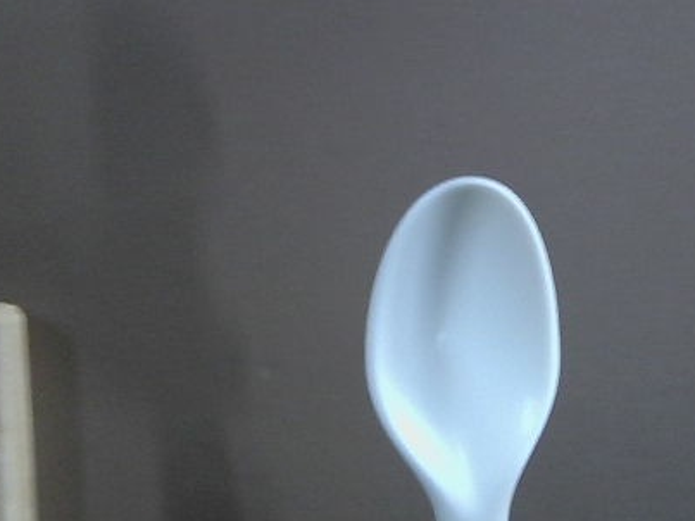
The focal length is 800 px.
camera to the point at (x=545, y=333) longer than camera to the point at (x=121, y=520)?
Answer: No.
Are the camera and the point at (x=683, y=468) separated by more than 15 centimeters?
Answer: Yes.
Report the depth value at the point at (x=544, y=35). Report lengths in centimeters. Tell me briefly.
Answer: 24.4 centimeters from the camera.
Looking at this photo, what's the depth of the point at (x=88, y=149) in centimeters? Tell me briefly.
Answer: Close to 23.7 centimeters.
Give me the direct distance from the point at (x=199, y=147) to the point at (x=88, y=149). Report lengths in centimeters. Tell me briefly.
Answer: About 3.1 centimeters, straight-line.
